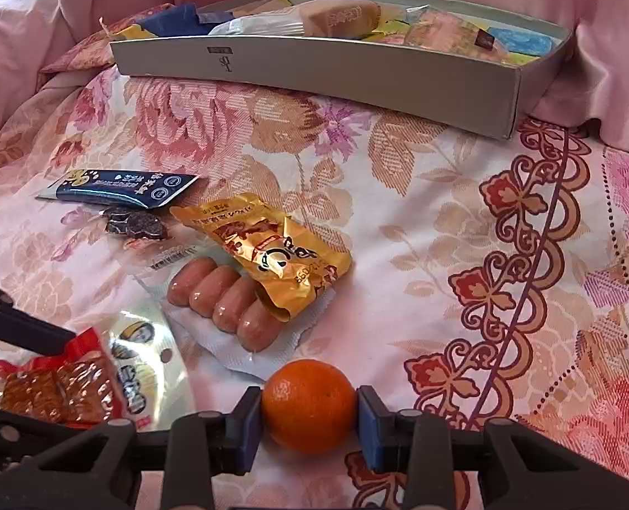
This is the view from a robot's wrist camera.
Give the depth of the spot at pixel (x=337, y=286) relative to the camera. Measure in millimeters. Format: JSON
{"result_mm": 205}
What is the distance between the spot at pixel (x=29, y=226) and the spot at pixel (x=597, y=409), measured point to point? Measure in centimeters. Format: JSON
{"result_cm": 38.3}
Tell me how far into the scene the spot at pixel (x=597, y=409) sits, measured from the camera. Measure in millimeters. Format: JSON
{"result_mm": 137}
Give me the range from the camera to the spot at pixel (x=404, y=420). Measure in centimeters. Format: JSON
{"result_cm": 10.0}
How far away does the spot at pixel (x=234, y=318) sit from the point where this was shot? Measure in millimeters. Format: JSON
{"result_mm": 185}
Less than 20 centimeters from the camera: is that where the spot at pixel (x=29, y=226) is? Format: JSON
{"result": false}
